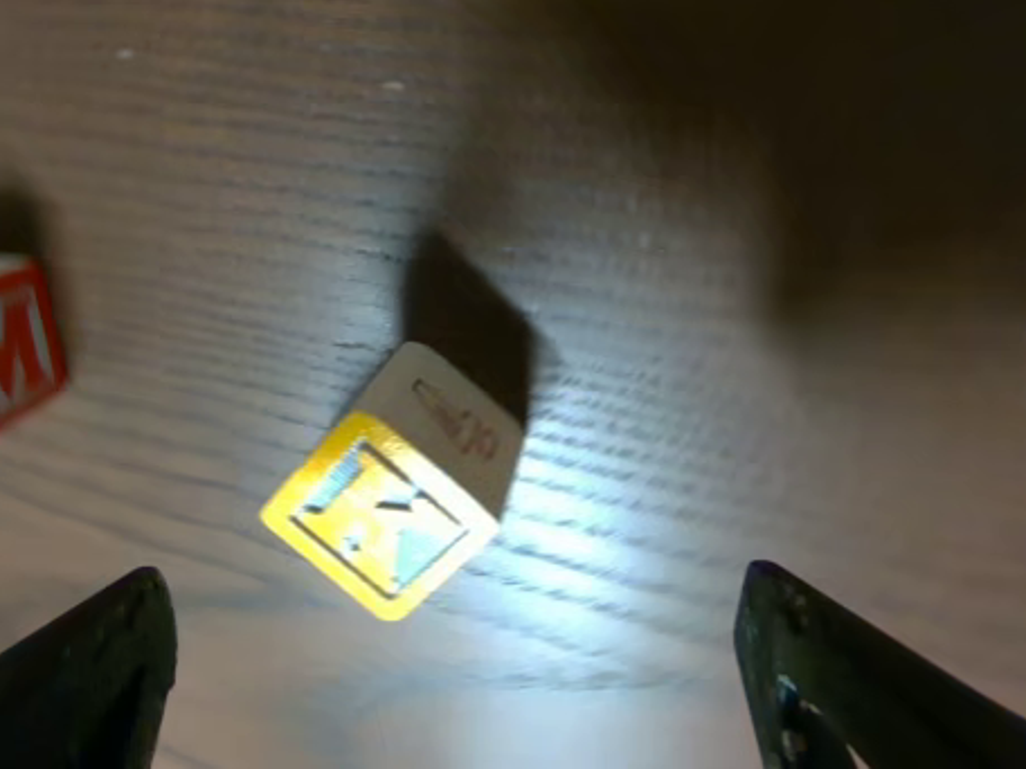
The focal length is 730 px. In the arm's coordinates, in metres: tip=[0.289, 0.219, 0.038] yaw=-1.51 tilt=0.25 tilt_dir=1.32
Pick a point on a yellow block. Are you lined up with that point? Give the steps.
Yellow block: pixel (392, 489)
Where the gripper would land: (469, 547)
Offset right in the image: about -0.012 m
Offset up in the image: about 0.009 m
Image right, in the arm's axes = (cos(yaw), sin(yaw)) = (cos(-1.51), sin(-1.51)) = (0.061, -0.998)
Image up, in the arm's axes = (-sin(yaw), cos(yaw)) = (0.998, 0.061)
Move = offset right * image right + offset up * image up = -0.012 * (0.061, -0.998) + 0.009 * (0.998, 0.061) = (0.008, 0.013) m
Goal = tip + move = (0.289, 0.219) + (0.008, 0.013) = (0.297, 0.232) m
Length of the move = sqrt(0.008^2 + 0.013^2) = 0.015 m
Lined up (within 0.02 m)? 0.015 < 0.02, so yes
